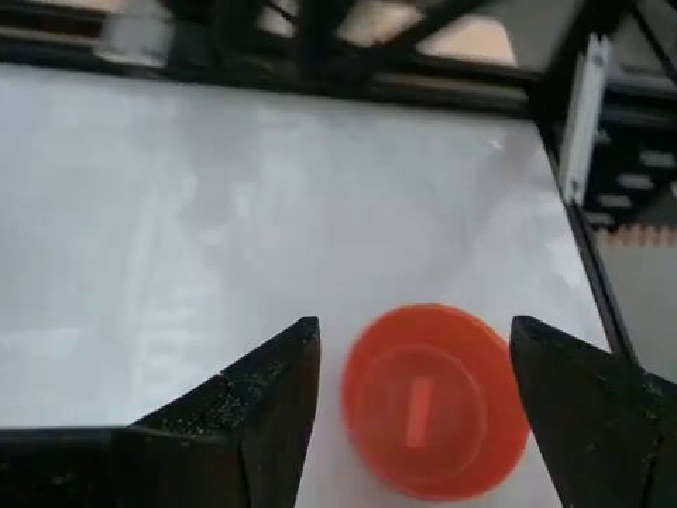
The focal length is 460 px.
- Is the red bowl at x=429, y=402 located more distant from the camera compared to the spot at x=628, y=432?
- yes
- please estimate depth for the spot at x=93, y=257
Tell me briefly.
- Depth: 35.1 cm.
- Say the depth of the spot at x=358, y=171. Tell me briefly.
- I'd say 43.1 cm.
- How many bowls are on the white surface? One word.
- One
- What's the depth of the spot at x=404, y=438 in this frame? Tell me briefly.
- 30.1 cm or so.
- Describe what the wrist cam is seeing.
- A round orange-red bowl sits on a glossy white surface, between two black gripper fingers at the bottom of the frame. There's an orange strip visible inside it. Dark frame bars run along the top and right edges, with blurry background beyond them.
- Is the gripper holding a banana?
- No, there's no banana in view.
